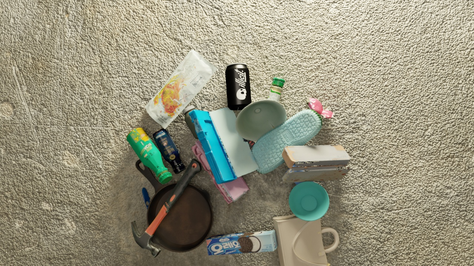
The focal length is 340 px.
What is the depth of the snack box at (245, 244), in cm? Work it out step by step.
Edge pixels: (206, 246), (276, 240)
True size ≈ 22.5 cm
Size in pixels = √((276 − 206)² + (246 − 240)²) = 70 px
Distance = focal length × true size / size in pixels = 340 × 22.5 / 70 = 109.3 cm
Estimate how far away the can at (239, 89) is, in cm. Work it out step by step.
Edge pixels: (236, 63), (239, 110)
True size ≈ 15.6 cm
Size in pixels = √((239 − 236)² + (110 − 63)²) = 47 px
Distance = focal length × true size / size in pixels = 340 × 15.6 / 47 = 112.9 cm
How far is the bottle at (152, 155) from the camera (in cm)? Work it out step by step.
Edge pixels: (131, 130), (168, 182)
True size ≈ 21.2 cm
Size in pixels = √((168 − 131)² + (182 − 130)²) = 64 px
Distance = focal length × true size / size in pixels = 340 × 21.2 / 64 = 112.6 cm
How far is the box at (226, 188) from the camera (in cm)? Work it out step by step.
Edge pixels: (197, 140), (237, 200)
True size ≈ 23.6 cm
Size in pixels = √((237 − 197)² + (200 − 140)²) = 72 px
Distance = focal length × true size / size in pixels = 340 × 23.6 / 72 = 111.4 cm
